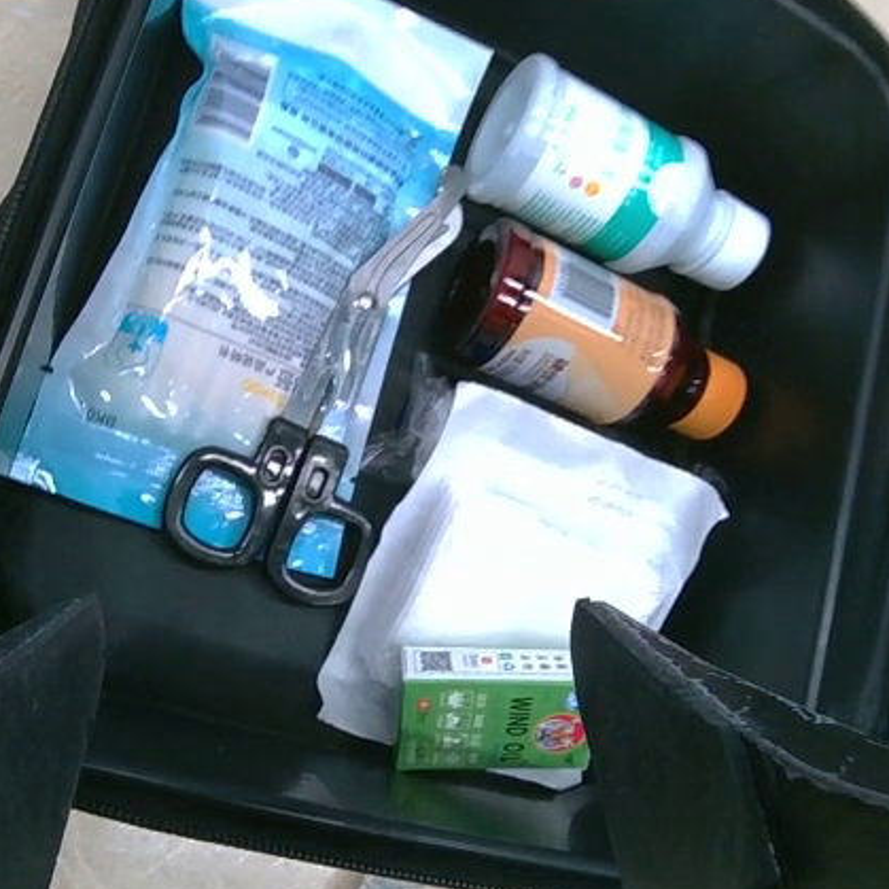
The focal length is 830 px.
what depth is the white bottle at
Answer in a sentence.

The camera is separated from the white bottle by 24.4 cm.

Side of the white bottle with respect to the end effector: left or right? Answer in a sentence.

The lateral correction needed for the white bottle is to the right.

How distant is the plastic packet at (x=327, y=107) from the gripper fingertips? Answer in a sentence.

The gap between the jaw tips and the plastic packet at (x=327, y=107) is about 16.6 cm.

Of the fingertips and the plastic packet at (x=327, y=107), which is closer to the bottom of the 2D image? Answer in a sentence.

The fingertips are nearer the bottom of the 2D image than the plastic packet at (x=327, y=107).

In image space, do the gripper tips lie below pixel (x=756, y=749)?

No.

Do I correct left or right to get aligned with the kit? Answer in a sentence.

Aligning the TCP with the kit requires a shift to the right.

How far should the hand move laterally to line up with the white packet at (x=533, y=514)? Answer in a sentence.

Lining my fingers up with the white packet at (x=533, y=514) takes a sideways move of 5.3 cm to the right.

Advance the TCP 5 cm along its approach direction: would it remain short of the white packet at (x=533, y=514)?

Yes

